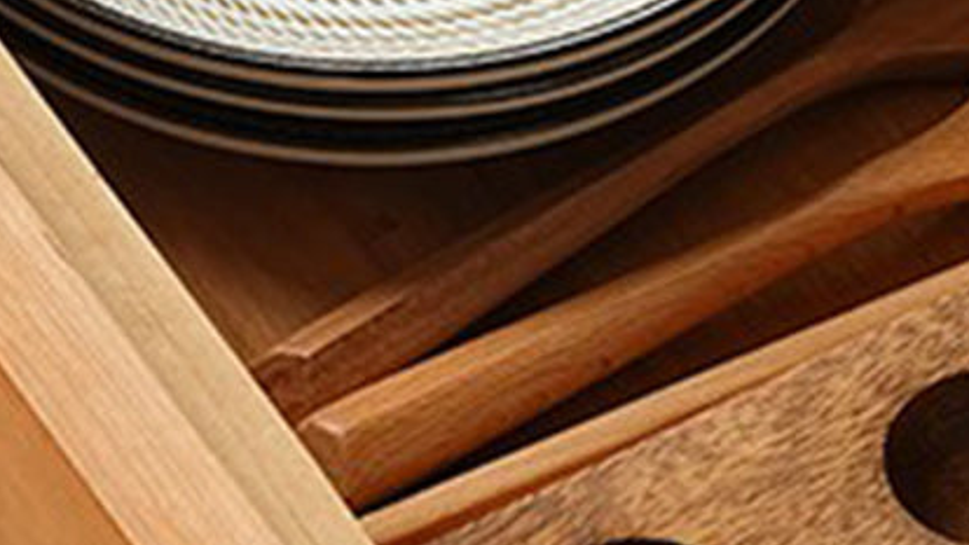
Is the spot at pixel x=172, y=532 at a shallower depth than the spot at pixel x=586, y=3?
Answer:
Yes.
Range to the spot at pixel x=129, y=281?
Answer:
39.2 inches.
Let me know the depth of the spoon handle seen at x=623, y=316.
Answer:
43.7 inches.
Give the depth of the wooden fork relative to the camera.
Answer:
45.4 inches.
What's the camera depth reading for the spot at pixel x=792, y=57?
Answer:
46.0 inches.
